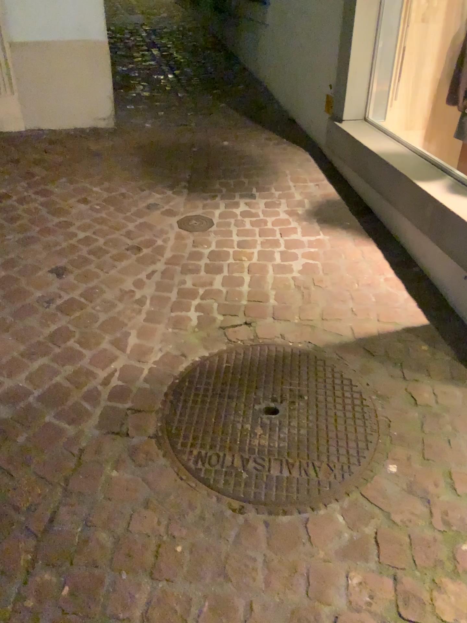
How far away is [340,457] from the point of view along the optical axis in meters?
1.55

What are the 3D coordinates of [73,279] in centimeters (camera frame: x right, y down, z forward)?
(-69, -11, 225)

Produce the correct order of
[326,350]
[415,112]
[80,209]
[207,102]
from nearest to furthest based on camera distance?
[326,350] < [80,209] < [415,112] < [207,102]

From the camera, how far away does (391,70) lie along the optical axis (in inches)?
121

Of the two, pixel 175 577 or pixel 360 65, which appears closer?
pixel 175 577

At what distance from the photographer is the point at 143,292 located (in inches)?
87.4

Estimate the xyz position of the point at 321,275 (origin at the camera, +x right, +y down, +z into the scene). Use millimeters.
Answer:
(401, -135, 2344)

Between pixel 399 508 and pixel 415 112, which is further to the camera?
pixel 415 112

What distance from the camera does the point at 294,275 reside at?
235cm

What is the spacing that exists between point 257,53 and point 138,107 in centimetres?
128

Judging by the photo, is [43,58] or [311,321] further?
[43,58]

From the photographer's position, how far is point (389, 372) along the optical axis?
1838 millimetres

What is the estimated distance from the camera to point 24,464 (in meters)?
1.50

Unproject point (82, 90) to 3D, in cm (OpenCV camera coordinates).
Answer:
(-104, -149, 360)

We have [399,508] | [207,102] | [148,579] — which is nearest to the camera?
[148,579]

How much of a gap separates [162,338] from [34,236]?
0.98m

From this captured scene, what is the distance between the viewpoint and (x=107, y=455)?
155 cm

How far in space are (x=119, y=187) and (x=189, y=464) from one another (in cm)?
196

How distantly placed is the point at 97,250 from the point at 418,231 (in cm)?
148

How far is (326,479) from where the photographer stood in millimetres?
1487

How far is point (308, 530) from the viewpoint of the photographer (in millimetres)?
1354

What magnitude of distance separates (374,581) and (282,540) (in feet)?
0.78

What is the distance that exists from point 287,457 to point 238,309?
753 millimetres
